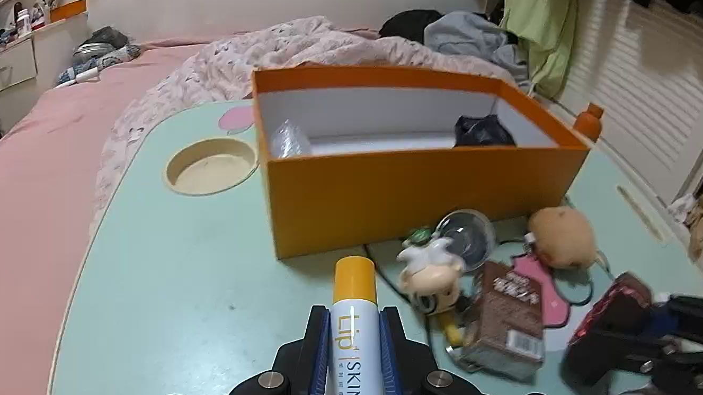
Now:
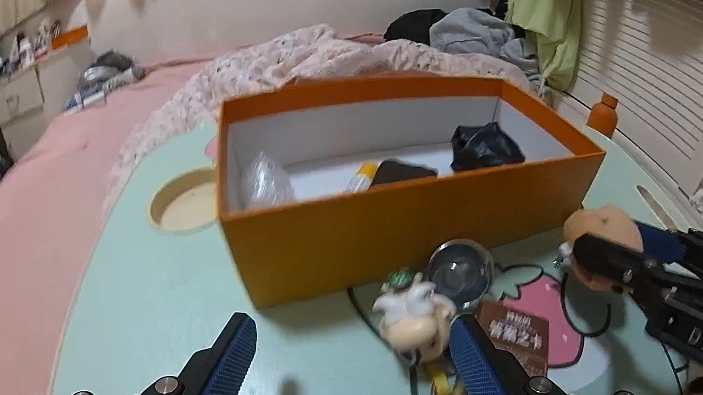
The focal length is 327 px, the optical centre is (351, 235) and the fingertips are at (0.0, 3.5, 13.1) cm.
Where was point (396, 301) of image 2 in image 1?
[420, 251]
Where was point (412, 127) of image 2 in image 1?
[415, 115]
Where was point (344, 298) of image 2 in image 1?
[361, 252]
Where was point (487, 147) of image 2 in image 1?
[487, 133]
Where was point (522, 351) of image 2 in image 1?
[521, 304]
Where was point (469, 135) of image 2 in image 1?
[470, 123]
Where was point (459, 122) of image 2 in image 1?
[461, 113]
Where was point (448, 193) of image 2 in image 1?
[455, 165]
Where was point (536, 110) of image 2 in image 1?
[529, 108]
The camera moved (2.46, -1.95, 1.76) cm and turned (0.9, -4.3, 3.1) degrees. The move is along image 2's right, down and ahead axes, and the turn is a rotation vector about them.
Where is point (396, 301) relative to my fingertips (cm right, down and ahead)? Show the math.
In image 1: (420, 251)
Lens distortion: small
Corrected for the turn = (420, 251) rotated by (-0.9, 4.3, -3.1) degrees = (447, 252)
Shift in x = 447 − 396 = 51 px
Pixels from centre = 447 − 351 = 96 px
Depth = (focal length × move right − pixels from centre × move ahead) ÷ shift = (327 × 2.46 − 96 × 1.76) ÷ 51 = (804.42 − 168.96) ÷ 51 = 635.46 ÷ 51 = 12.5 cm
Right of the camera = (x − centre x) × depth ÷ focal length = (396 − 351) × 12.5 ÷ 327 = 1.7 cm
Down from the camera = (y − centre y) × depth ÷ focal length = (301 − 235) × 12.5 ÷ 327 = 2.5 cm
From the fingertips = (right, down, depth) − fingertips = (1.7, 2.5, 12.5) − (0.0, 3.5, 13.1) = (1.7, -1.0, -0.6) cm
Would closing now pinch that exact spot? maybe
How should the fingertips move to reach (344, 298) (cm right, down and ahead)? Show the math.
In image 1: (361, 252)
Lens distortion: small
Corrected for the turn = (361, 252) rotated by (-0.9, 4.3, -3.1) degrees = (387, 256)
Shift in x = 387 − 344 = 43 px
Pixels from centre = 387 − 351 = 36 px
Depth = (focal length × move right − pixels from centre × move ahead) ÷ shift = (327 × 2.46 − 36 × 1.76) ÷ 43 = (804.42 − 63.36) ÷ 43 = 741.06 ÷ 43 = 17.2 cm
Right of the camera = (x − centre x) × depth ÷ focal length = (344 − 351) × 17.2 ÷ 327 = -0.4 cm
Down from the camera = (y − centre y) × depth ÷ focal length = (298 − 235) × 17.2 ÷ 327 = 3.3 cm
From the fingertips = (right, down, depth) − fingertips = (-0.4, 3.3, 17.2) − (0.0, 3.5, 13.1) = (-0.4, -0.2, 4.1) cm
Would closing now pinch that exact spot? no
